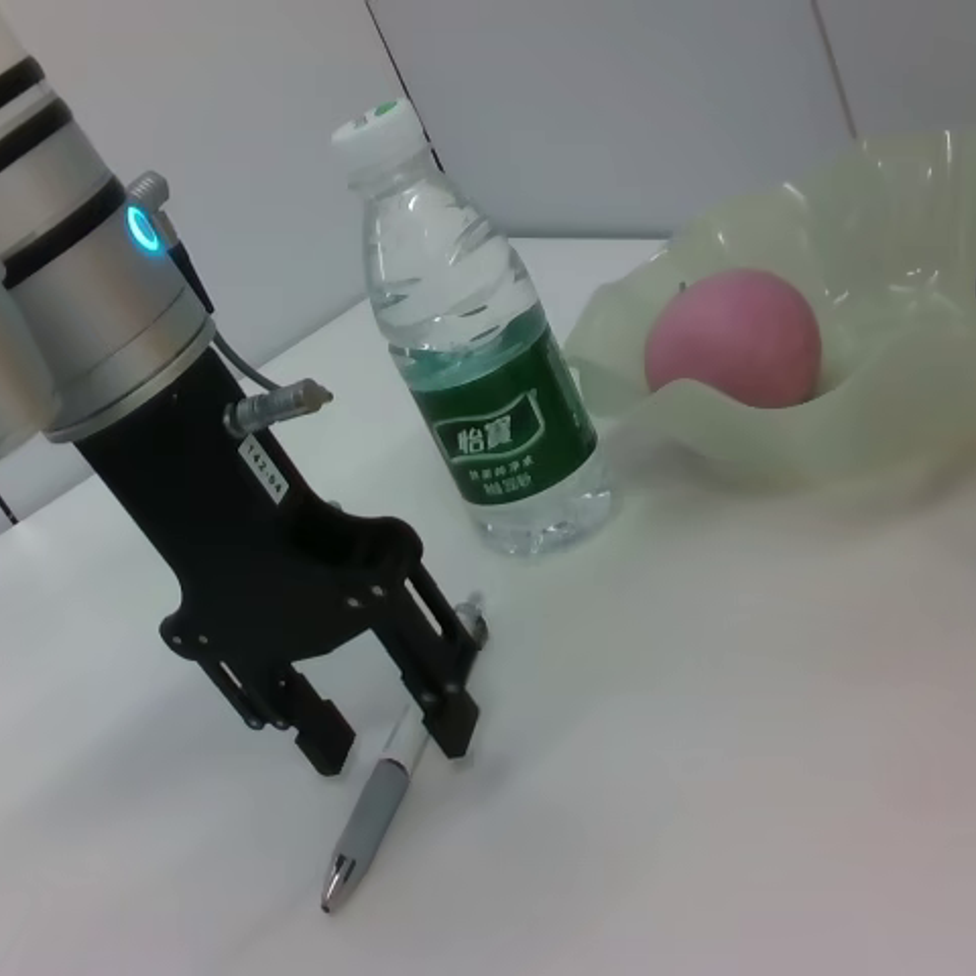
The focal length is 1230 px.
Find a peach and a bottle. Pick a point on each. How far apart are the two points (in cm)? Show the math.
Peach: at (735, 342), depth ≈ 46.4 cm
Bottle: at (480, 358), depth ≈ 45.0 cm
Difference across the image ≈ 9.7 cm
Depth difference = 46.4 - 45.0 = 1.4 cm
Distance = √(difference across the image² + depth difference²) = √(9.7² + 1.4²) = 9.8 cm
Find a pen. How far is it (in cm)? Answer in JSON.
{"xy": [379, 802], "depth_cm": 38.9}
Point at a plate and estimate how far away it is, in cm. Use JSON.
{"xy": [875, 448], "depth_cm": 42.7}
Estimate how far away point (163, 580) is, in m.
0.64
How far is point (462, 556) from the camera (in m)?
0.52
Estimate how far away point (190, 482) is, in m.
0.34
